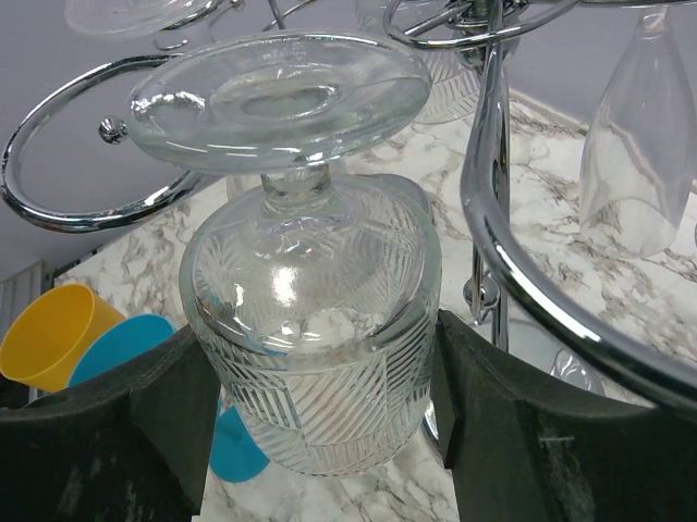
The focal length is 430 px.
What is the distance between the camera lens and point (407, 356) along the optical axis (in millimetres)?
102

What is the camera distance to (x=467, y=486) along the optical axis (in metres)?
0.115

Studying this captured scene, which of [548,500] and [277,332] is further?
[277,332]

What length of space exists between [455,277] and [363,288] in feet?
1.205

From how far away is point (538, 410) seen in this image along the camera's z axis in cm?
6.7

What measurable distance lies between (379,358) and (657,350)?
0.354 meters

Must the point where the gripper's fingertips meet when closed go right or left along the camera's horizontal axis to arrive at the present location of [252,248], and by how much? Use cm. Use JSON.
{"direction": "left", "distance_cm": 1.7}

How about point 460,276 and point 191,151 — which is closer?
point 191,151

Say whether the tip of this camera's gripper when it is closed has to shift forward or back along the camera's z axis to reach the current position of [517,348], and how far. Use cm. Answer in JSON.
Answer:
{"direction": "forward", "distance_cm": 23.0}

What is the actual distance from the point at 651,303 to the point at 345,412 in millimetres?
374

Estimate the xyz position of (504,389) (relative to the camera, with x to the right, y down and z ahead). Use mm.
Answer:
(29, 24, 81)

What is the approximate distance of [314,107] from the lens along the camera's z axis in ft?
0.268

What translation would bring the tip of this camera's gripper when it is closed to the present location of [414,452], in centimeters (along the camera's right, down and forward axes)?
(5.8, 13.8, 20.4)

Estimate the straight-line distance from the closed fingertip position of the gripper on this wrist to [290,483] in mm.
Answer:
282

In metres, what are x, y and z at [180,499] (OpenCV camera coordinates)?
(-0.041, 0.057, 0.101)

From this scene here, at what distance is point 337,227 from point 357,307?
0.018m

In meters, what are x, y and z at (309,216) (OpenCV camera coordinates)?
(-0.009, -0.011, 0.096)

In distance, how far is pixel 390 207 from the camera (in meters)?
0.106

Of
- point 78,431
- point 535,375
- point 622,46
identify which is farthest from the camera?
point 622,46

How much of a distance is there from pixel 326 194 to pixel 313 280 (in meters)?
0.020

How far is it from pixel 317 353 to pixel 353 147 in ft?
0.141

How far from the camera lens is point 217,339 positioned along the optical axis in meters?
0.097

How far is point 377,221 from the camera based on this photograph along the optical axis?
100 mm

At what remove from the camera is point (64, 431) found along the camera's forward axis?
62mm

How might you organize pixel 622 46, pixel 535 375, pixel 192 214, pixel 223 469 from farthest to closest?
pixel 192 214 > pixel 622 46 > pixel 223 469 > pixel 535 375

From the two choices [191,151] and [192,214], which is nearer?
[191,151]

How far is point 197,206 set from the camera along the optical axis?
0.653 m
